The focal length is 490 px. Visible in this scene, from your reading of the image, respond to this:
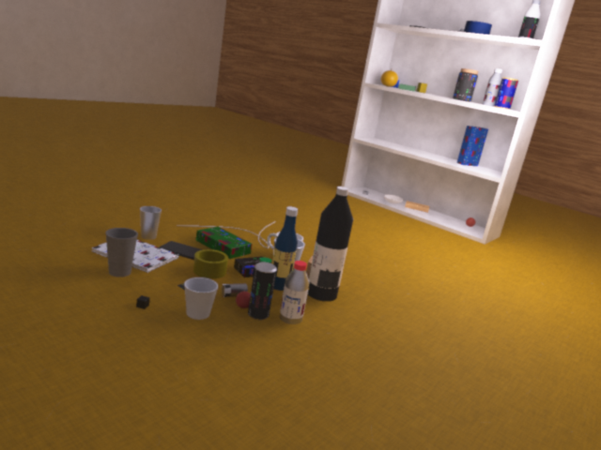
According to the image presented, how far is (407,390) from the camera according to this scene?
1.022 meters

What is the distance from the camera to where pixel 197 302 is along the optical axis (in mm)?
1124

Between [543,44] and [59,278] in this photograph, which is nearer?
[59,278]

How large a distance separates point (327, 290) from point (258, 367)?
37.6 centimetres

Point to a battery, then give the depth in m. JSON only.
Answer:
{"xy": [233, 289], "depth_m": 1.263}

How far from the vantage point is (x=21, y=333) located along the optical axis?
988 mm

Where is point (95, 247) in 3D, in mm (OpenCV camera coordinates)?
(-583, 65, 1394)

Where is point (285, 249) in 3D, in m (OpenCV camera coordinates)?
(-0.039, 0.067, 1.319)

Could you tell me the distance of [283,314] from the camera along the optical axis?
1200 millimetres

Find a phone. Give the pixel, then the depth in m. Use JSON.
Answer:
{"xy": [180, 249], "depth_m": 1.487}

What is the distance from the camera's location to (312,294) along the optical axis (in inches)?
53.01

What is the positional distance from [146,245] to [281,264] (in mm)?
435

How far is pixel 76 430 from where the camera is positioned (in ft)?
2.551

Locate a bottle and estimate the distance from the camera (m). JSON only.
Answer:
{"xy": [285, 248], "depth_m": 1.318}

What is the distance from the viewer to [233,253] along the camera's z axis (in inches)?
59.22

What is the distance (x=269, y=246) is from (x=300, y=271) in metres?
0.446

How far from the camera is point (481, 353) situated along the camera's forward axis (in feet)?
3.983

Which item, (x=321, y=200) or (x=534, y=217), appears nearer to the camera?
(x=321, y=200)

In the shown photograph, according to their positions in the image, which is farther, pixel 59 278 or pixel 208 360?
pixel 59 278

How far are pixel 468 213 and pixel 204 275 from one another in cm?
143.8
